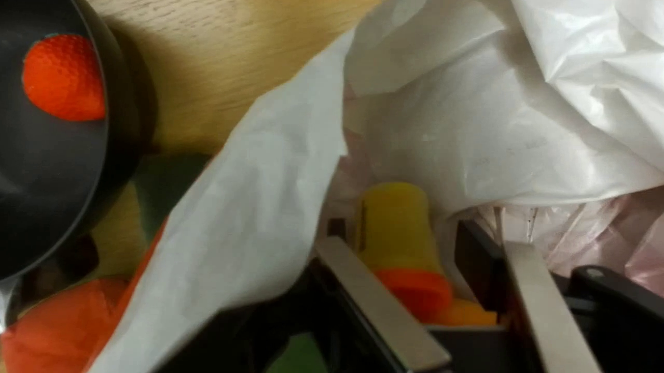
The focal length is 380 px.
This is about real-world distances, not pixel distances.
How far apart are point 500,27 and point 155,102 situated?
201mm

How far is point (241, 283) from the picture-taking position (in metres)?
0.09

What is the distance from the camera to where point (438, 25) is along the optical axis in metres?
0.20

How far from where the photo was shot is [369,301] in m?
0.09

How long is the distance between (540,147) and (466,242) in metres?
0.08

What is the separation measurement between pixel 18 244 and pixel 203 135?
0.12m

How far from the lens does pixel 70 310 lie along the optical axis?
0.18 meters

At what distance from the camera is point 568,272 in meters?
0.20

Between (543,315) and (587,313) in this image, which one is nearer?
(543,315)

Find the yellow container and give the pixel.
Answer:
[395,228]

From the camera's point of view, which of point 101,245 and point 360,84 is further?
point 101,245

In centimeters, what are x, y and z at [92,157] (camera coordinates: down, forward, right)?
(-1.9, 23.4, -14.8)

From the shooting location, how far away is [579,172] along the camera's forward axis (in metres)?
0.20

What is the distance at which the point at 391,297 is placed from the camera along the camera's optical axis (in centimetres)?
9.5

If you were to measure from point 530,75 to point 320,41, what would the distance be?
116 millimetres

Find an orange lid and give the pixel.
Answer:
(418, 291)

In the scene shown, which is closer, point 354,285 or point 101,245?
point 354,285

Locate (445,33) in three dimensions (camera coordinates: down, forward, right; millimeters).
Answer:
(-84, 206, 61)

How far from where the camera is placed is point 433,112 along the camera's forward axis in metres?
0.21
